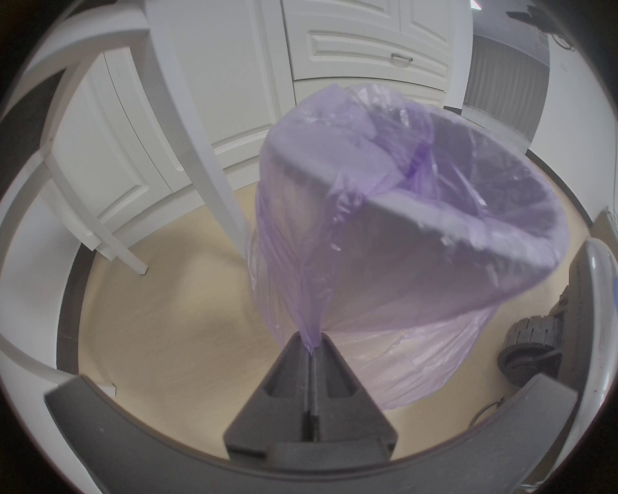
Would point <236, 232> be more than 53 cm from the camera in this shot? No
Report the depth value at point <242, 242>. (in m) About 0.234 m.
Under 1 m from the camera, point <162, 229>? Yes
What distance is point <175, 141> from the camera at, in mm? 110 mm from the camera.
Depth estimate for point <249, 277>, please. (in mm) It's roughly 303 mm from the lens.
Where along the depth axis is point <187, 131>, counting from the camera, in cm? Around 10.8 cm.
